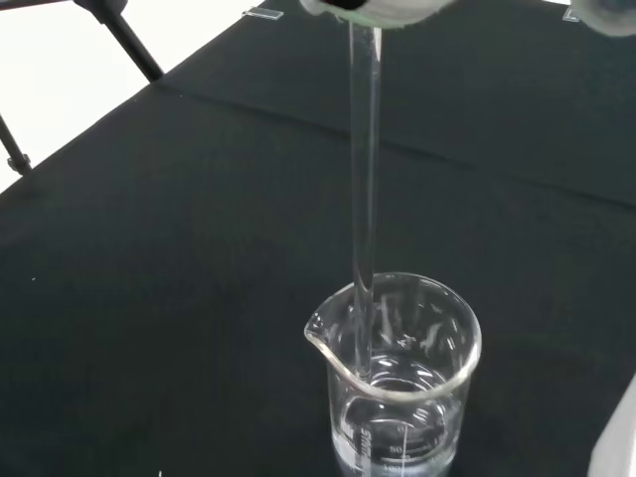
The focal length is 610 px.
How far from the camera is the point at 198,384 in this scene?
1.169 feet

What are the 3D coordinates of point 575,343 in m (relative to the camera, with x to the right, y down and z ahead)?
(0.152, 0.062, 0.366)

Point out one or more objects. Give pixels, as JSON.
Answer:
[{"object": "beaker", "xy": [403, 382]}, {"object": "glass rod", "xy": [364, 168]}]

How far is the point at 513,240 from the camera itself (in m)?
0.43

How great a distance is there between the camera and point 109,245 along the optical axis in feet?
1.46

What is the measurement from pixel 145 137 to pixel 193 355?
252mm

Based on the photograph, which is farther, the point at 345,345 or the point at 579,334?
the point at 579,334

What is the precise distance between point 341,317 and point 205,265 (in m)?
0.17

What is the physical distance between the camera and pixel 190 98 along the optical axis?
0.59 m

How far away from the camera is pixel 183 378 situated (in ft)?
1.18

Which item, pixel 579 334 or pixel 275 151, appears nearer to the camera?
pixel 579 334

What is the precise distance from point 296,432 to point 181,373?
3.18 inches

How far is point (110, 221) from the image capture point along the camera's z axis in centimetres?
46.6

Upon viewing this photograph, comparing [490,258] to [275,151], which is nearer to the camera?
[490,258]

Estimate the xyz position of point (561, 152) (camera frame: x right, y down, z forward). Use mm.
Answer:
(199, -72, 504)

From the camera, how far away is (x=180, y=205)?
1.563ft

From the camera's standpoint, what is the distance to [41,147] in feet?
3.73

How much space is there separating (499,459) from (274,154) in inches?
12.07
